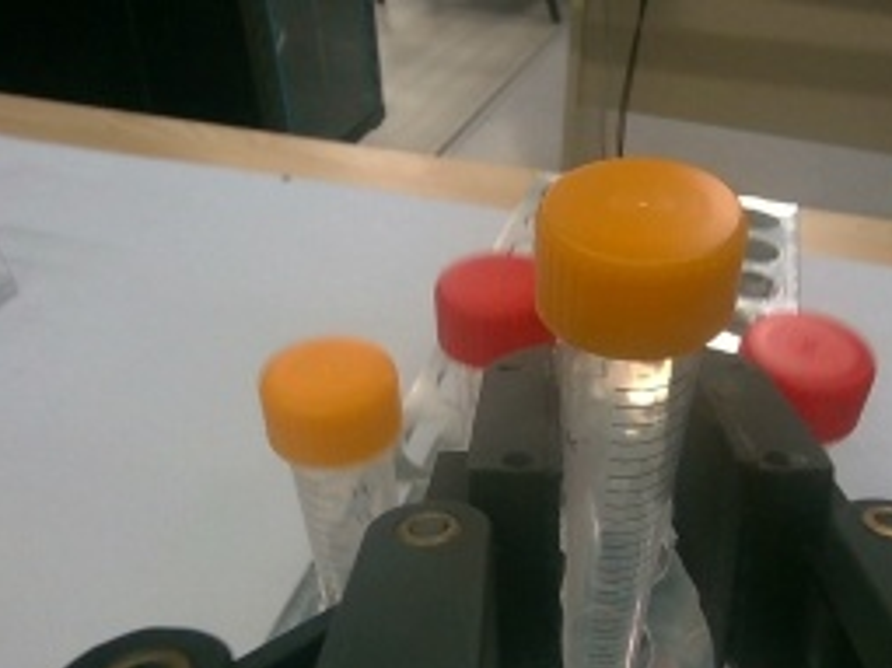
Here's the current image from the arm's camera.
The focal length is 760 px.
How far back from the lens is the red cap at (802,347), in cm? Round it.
12
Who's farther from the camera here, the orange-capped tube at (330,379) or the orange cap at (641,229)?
orange-capped tube
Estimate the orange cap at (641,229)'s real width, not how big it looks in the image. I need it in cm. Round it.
2
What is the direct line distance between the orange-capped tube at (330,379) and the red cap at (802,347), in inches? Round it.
3
